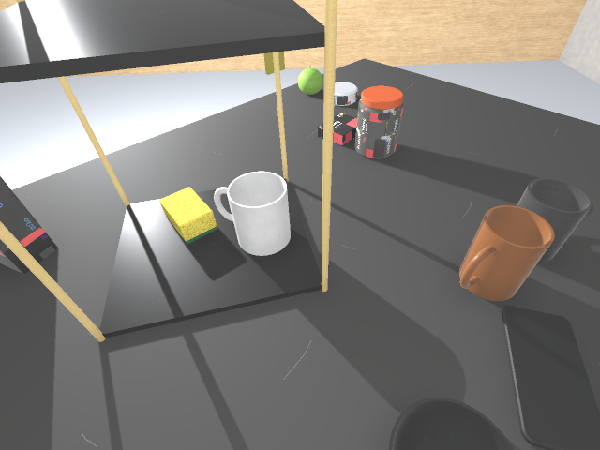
the jar located at x=379, y=121 → pixel x=15, y=28 length - 52.9 cm.
closer to camera (the sponge located at x=188, y=215 vs the box located at x=341, y=129) - The sponge.
the jar located at x=379, y=121/pixel x=257, y=178 farther from lens - The jar located at x=379, y=121.
viewer distance to the mug located at x=258, y=222 - 45.1 cm.
sensor-to-pixel x=217, y=217 distance - 56.6 cm.
depth excess of pixel x=127, y=438 over pixel x=15, y=28 - 5.4 cm.
